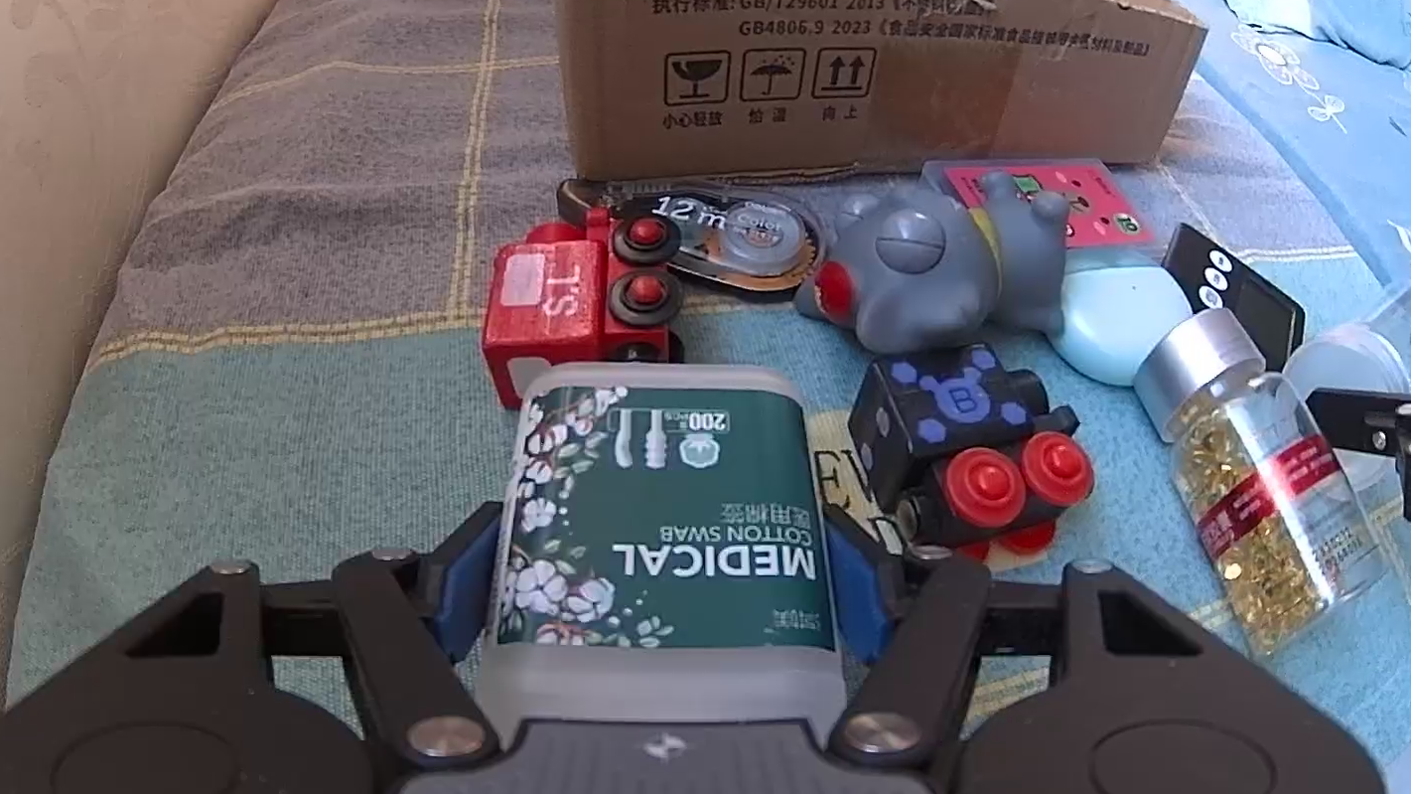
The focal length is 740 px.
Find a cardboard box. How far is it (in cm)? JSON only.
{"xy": [763, 4], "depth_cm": 20.0}
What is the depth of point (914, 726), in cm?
6.0
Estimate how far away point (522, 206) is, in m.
0.24
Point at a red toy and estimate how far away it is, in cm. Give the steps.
Location: (592, 291)
Edges: (482, 330), (668, 272)
Size in pixels = √((668 − 482)² + (330 − 272)²) = 195 px
Real size ≈ 4.9 cm
Depth = focal length × real size ÷ size in pixels = 740 × 4.9 ÷ 195 = 18.6 cm
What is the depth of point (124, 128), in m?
0.24
